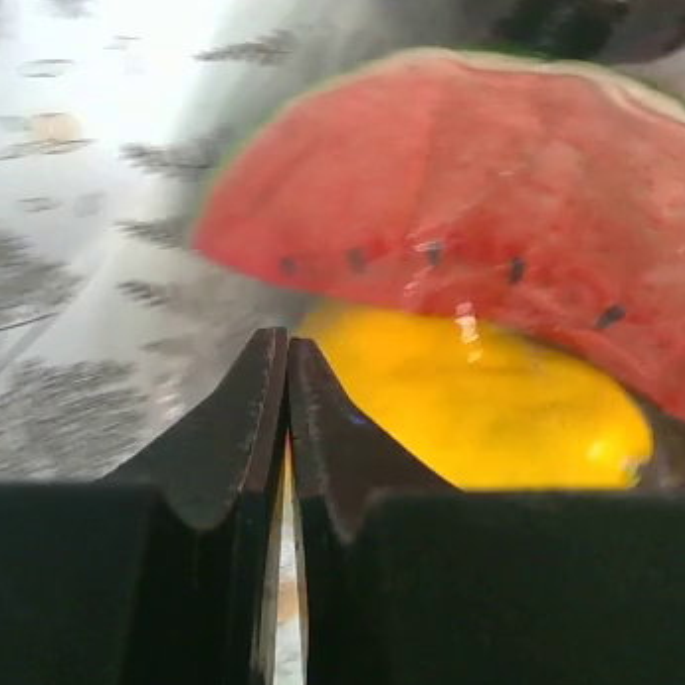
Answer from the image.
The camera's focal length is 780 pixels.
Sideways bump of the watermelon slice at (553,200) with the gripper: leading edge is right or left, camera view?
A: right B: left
A
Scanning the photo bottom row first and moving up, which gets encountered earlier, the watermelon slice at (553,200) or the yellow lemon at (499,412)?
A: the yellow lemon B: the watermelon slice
A
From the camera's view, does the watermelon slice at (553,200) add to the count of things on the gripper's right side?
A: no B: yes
B
